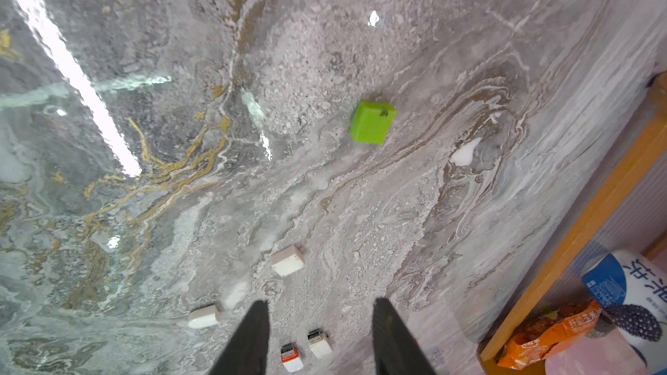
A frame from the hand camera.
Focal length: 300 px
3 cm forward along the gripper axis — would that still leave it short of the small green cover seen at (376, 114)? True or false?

true

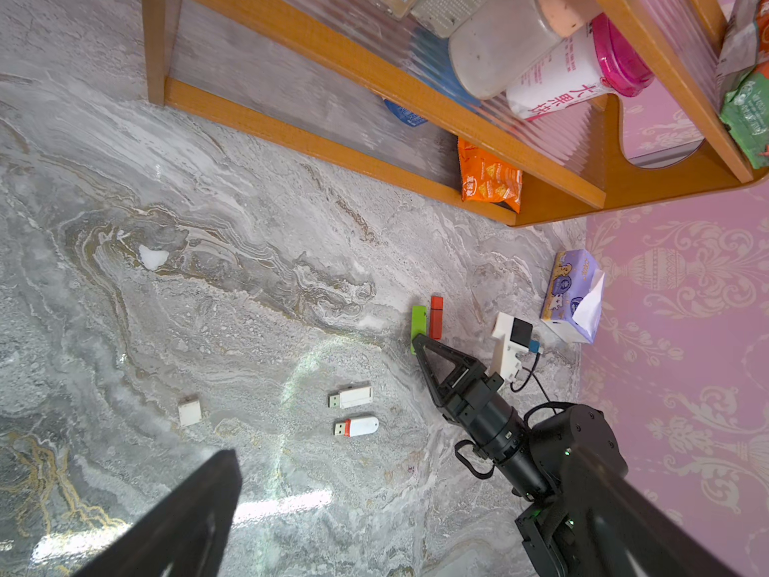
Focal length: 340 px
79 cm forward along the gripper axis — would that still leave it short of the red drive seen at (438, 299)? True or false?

false

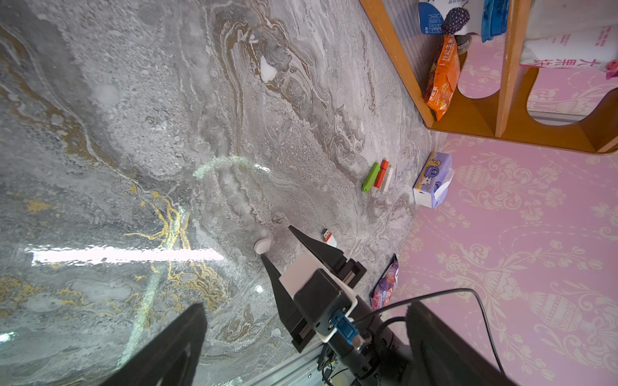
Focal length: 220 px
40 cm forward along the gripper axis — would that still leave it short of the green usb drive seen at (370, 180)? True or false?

false

